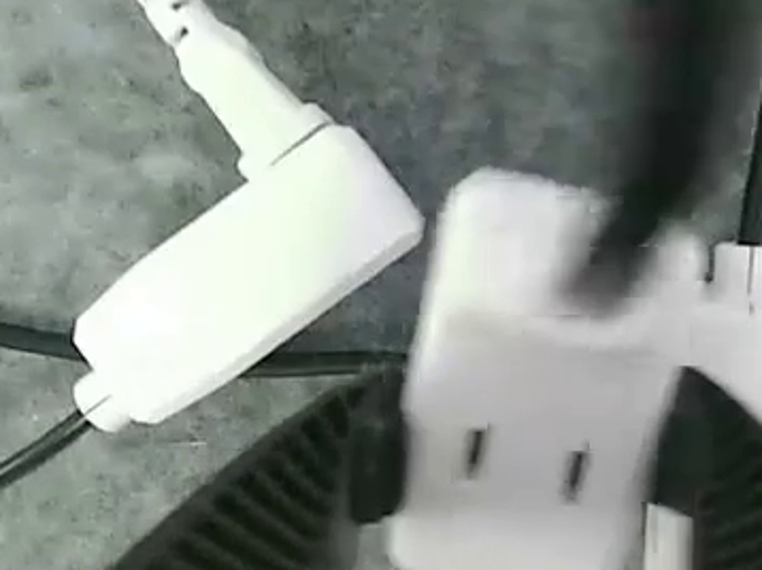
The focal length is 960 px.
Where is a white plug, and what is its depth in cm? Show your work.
Pixel: (537, 396)
Endpoints: (408, 375), (657, 440)
Size in pixels = √((657 − 408)² + (440 − 375)²) = 257 px
Physical size ≈ 3.1 cm
Distance from the camera = focal length × physical size / size in pixels = 960 × 3.1 / 257 = 11.6 cm
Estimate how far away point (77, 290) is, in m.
0.166
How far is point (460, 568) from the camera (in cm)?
12.2
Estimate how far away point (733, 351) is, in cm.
13.3
